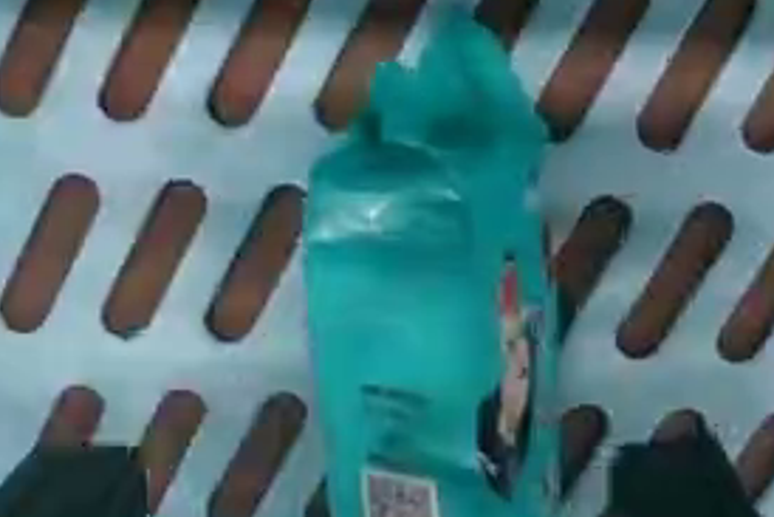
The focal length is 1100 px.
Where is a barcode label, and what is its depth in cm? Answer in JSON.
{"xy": [396, 501], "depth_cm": 19.3}
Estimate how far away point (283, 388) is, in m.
0.238
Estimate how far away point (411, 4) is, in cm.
21.8
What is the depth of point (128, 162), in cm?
22.4
